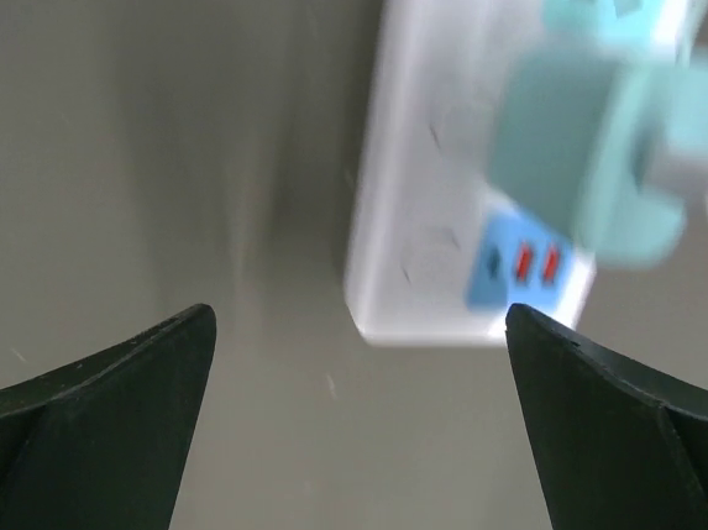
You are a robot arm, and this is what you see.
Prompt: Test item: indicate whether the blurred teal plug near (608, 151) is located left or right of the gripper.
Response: right

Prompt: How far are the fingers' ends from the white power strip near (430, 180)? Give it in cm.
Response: 4.5 cm

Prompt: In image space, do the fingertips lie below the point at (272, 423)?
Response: no

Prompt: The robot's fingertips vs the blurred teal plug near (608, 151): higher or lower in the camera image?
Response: lower

